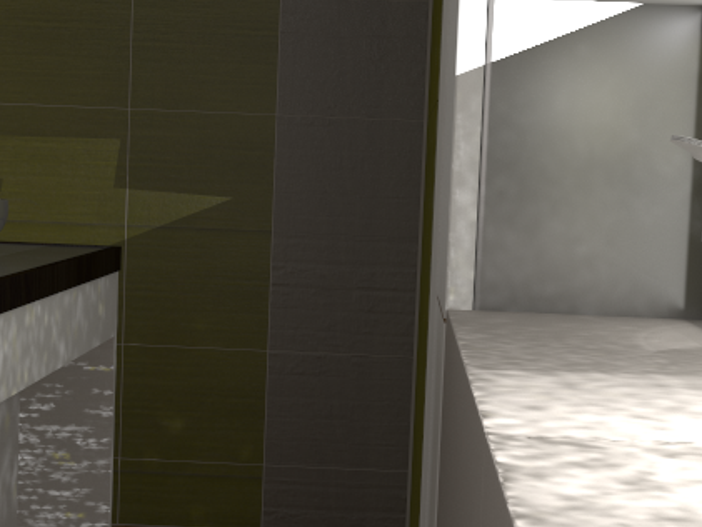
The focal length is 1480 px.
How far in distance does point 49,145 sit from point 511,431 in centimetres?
409

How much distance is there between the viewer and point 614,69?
2575 mm

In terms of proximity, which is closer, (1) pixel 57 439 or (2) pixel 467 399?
(2) pixel 467 399

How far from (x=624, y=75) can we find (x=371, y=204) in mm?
2695

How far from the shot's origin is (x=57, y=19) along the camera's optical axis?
5.24m

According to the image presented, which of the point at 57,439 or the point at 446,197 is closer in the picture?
the point at 446,197

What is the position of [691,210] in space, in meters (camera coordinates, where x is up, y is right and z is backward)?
(0.09, 0.60, -2.58)

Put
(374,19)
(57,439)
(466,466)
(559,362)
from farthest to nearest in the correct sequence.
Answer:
1. (374,19)
2. (57,439)
3. (559,362)
4. (466,466)

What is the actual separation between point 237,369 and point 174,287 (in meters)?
0.37

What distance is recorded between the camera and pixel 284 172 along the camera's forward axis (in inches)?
206

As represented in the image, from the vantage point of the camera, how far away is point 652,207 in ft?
8.49

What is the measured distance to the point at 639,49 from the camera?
2571 millimetres

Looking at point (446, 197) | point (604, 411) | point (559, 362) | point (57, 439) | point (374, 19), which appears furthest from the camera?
point (374, 19)

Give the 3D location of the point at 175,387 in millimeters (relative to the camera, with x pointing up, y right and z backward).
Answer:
(-446, -628, -5303)

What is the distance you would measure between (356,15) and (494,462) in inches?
161

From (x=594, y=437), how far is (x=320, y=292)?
3893 millimetres

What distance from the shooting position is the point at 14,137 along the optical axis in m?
5.27

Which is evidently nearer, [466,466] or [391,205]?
[466,466]

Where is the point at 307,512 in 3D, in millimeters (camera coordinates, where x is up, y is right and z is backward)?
(-899, -156, -5317)

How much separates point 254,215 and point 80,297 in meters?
2.40

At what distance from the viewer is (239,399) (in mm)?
5299

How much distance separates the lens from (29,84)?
17.2ft

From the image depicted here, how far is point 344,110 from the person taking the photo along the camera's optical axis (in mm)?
5222
